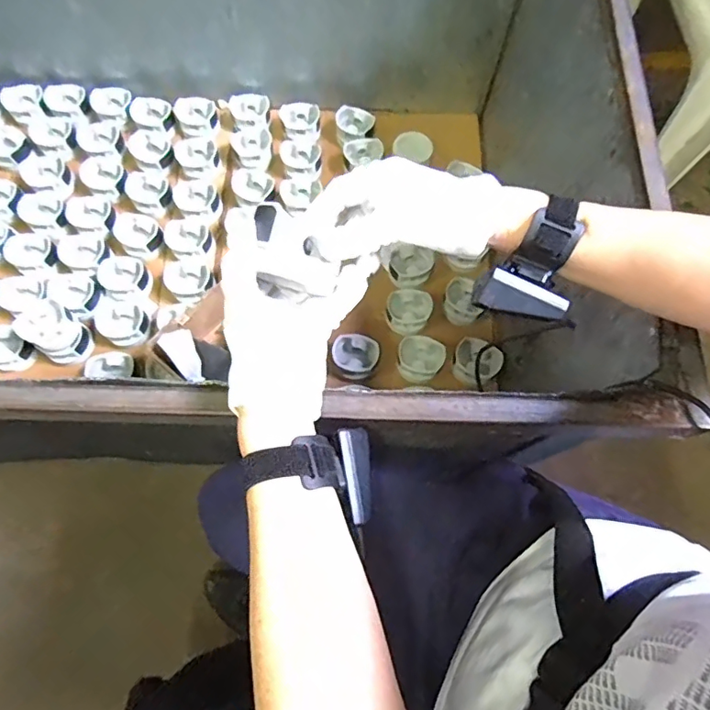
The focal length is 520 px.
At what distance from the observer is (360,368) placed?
0.848 metres

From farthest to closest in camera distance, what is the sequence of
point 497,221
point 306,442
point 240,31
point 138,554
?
point 138,554
point 240,31
point 497,221
point 306,442

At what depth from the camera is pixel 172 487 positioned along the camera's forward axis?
41.51 inches

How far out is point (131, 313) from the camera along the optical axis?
891 mm

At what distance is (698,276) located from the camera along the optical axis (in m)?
0.345

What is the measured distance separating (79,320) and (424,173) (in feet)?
2.306

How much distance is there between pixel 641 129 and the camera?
1.609 ft

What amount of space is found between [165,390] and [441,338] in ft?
1.870

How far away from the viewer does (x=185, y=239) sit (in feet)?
3.047

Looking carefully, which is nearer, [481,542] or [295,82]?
[481,542]

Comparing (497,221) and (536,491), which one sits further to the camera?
(536,491)

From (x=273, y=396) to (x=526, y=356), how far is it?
49.3 centimetres

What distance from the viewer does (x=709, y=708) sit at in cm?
19.8

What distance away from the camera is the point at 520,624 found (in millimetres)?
357

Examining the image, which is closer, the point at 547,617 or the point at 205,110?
the point at 547,617

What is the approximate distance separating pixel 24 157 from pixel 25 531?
71.1 centimetres

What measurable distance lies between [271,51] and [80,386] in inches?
31.92

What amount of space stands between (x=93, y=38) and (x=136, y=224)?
1.109 ft

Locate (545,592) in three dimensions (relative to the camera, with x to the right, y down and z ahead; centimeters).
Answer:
(13.3, 16.6, 36.4)

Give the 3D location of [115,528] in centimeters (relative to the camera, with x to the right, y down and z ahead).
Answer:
(-47.3, 34.3, 102.4)

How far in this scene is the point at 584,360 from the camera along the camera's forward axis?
0.576m

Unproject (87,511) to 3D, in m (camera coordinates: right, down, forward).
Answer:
(-0.530, 0.310, 1.030)

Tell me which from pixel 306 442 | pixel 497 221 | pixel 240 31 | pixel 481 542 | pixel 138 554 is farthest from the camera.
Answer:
pixel 138 554
